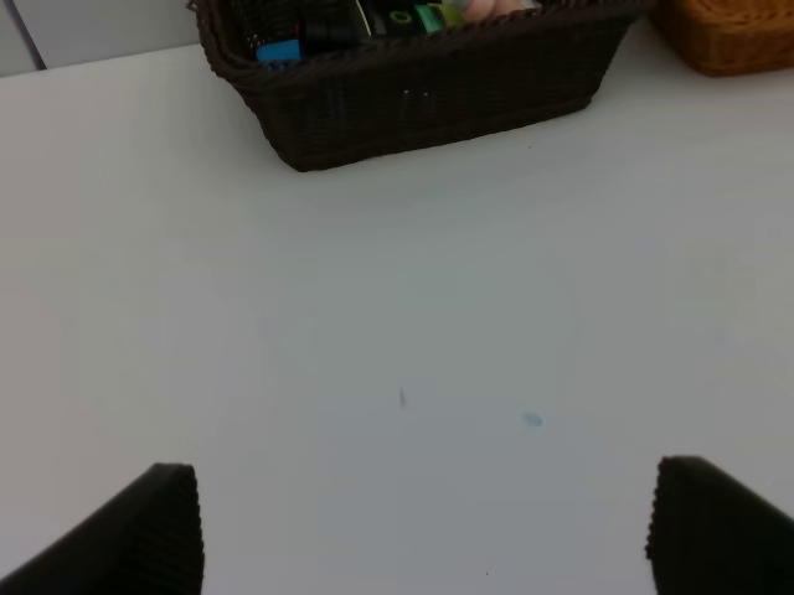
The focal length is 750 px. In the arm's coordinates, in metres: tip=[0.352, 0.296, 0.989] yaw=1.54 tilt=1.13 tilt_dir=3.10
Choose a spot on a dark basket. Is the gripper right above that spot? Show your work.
Dark basket: at (422, 87)
Spot straight below the gripper: below the image
Offset right in the image ≈ 0.012 m
Offset up in the image ≈ 0.354 m
Image right, in the arm's axes = (cos(yaw), sin(yaw)) = (cos(1.54), sin(1.54)) = (0.031, 1.000)
Image up, in the arm's axes = (-sin(yaw), cos(yaw)) = (-1.000, 0.031)
Move = offset right * image right + offset up * image up = 0.012 * (0.031, 1.000) + 0.354 * (-1.000, 0.031) = (-0.354, 0.023) m
New position = tip + move = (0.352, 0.296) + (-0.354, 0.023) = (-0.002, 0.319) m
Distance to move = sqrt((-0.354)^2 + 0.023^2) = 0.355 m
Lined up (within 0.02 m)? 0.355 >= 0.02, so no
